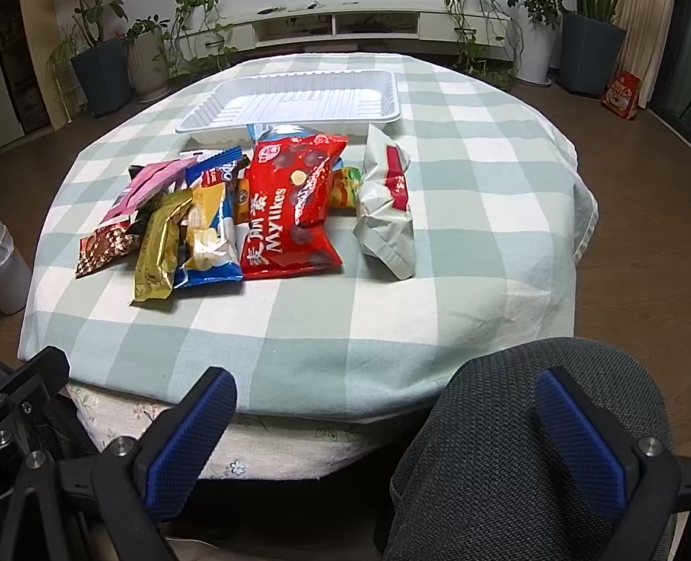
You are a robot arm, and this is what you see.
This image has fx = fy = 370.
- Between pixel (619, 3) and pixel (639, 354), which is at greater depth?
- pixel (619, 3)
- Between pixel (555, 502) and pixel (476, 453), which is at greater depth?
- pixel (476, 453)
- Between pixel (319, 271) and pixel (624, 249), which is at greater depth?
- pixel (624, 249)
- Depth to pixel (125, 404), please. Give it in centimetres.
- approx. 21.1 centimetres
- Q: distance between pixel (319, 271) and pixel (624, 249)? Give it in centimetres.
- approx. 111.4 centimetres
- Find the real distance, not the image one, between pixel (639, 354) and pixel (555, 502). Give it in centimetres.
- approx. 90.1 centimetres
